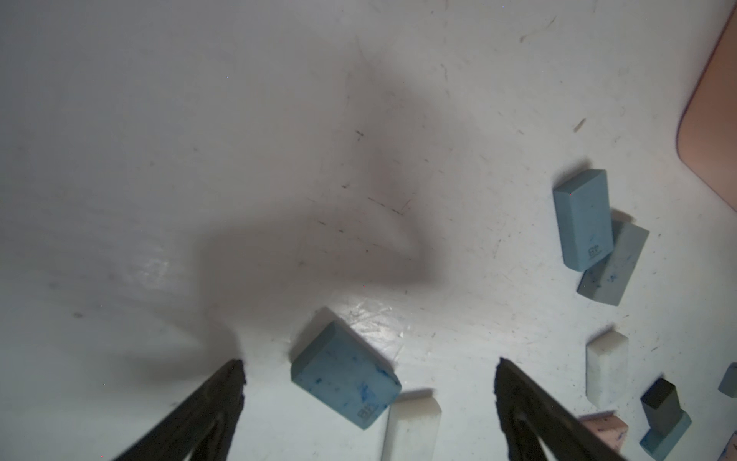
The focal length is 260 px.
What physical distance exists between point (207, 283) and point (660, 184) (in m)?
0.241

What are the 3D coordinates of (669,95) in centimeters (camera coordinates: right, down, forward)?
(16.1, -6.4, 13.7)

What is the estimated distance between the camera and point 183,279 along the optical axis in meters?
0.089

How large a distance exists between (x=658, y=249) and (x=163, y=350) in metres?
0.273

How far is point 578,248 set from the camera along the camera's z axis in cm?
13.0

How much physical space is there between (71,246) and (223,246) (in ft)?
0.134

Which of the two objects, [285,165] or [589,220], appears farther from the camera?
[589,220]

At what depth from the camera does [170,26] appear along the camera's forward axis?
2.88 inches

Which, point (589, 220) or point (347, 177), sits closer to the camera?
point (347, 177)

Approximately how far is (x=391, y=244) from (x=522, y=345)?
105mm

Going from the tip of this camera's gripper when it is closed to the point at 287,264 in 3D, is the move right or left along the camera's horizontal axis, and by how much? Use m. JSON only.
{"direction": "left", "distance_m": 0.030}

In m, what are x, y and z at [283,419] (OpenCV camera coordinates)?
(-0.037, 0.080, 0.114)

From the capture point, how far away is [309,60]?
0.085 metres

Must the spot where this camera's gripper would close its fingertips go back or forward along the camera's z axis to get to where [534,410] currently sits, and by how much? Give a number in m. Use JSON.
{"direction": "back", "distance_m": 0.022}

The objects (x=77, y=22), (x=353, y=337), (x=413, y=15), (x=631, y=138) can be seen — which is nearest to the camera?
(x=77, y=22)

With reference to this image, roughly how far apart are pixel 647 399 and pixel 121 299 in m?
0.341

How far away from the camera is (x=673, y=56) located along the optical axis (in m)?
0.132

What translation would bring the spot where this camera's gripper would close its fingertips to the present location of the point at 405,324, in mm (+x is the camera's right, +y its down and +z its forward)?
(18, -7, 26)

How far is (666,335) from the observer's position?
0.640 feet

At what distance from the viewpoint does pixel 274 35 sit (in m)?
0.081

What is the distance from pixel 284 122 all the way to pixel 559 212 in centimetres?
13.3

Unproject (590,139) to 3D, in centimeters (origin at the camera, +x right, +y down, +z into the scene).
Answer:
(11.1, -4.0, 12.7)

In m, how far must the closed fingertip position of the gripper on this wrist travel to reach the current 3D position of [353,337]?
0.021

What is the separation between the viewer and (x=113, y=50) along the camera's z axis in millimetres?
71

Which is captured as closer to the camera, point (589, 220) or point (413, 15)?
point (413, 15)

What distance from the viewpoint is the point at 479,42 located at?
10.0 cm

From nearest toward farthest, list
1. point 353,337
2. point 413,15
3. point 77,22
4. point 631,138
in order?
point 77,22 → point 413,15 → point 353,337 → point 631,138
